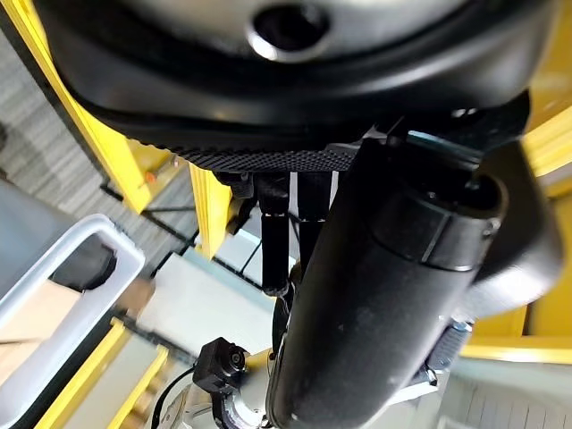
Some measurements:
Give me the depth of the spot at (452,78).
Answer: 50 mm
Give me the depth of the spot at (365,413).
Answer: 87 mm
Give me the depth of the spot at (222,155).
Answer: 82 mm
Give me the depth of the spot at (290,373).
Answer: 91 mm
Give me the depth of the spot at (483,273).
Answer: 94 mm
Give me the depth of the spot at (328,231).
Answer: 72 mm
